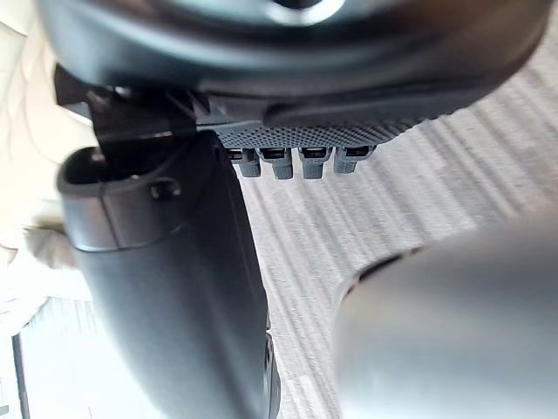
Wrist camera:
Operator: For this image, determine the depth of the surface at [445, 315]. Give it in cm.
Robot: 17.1 centimetres.
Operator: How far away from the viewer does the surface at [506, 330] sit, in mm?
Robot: 146 millimetres.
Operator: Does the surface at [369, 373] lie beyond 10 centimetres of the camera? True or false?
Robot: True.
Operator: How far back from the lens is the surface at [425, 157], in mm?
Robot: 559 millimetres.
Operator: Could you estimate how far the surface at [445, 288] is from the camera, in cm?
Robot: 19.6 centimetres.
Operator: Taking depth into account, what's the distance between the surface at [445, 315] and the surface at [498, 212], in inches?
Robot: 17.1 inches.
